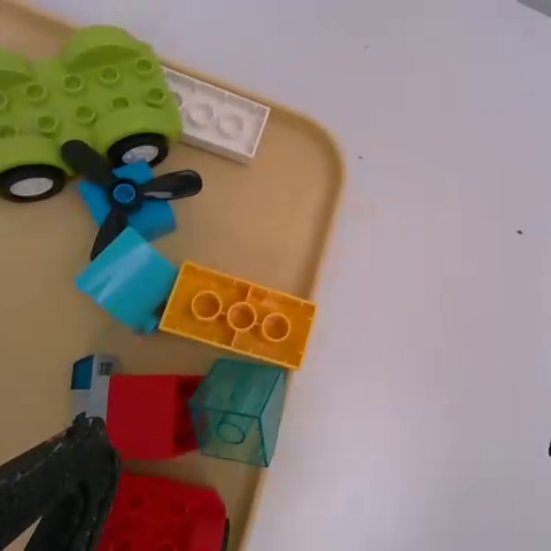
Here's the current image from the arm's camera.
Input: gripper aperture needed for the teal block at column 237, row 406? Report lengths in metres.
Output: 0.039 metres
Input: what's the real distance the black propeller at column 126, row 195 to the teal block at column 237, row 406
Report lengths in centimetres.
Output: 10.3 centimetres
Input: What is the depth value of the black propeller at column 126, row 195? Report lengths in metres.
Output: 0.195 metres
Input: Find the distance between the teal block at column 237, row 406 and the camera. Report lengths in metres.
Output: 0.185 metres
